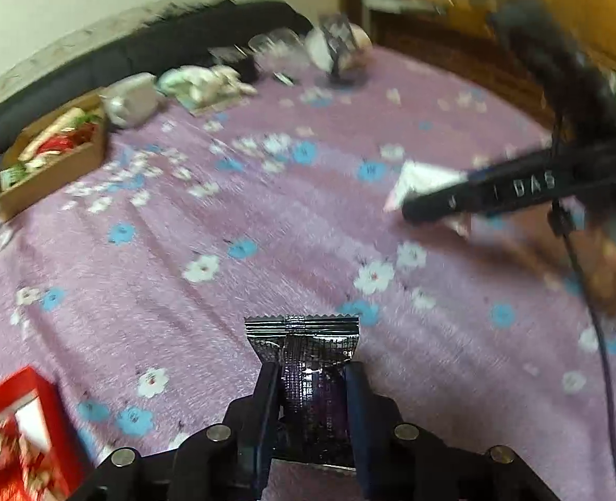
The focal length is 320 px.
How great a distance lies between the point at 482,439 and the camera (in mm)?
127

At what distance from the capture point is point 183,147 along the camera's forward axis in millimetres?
332

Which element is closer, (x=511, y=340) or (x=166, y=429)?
(x=166, y=429)

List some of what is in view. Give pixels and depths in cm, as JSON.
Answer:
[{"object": "purple flowered cloth", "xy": [274, 196], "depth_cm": 26.2}, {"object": "white packet", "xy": [418, 178], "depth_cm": 21.8}, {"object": "dark foil snack packet", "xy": [308, 369], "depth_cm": 11.1}, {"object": "brown cardboard tray", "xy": [53, 166], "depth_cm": 29.3}]

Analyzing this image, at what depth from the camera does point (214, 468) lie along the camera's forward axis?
0.199ft

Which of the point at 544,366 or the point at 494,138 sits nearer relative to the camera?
the point at 544,366

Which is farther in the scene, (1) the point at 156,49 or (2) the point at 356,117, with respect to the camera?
(1) the point at 156,49

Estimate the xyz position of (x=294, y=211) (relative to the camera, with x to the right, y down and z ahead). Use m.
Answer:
(-0.010, -0.030, 0.249)

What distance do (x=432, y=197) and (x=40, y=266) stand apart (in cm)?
32.6

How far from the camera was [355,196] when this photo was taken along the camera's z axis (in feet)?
0.859

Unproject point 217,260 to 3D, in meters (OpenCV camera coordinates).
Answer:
(-0.062, 0.006, 0.217)

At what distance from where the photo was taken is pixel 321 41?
17.32 inches

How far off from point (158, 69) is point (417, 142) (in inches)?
48.78

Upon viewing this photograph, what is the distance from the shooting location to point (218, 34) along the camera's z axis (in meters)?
1.158

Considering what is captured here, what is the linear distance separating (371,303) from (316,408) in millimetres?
97

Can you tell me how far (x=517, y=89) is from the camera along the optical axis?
0.775m

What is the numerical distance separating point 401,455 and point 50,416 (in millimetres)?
180

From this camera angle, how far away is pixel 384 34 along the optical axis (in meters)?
1.192
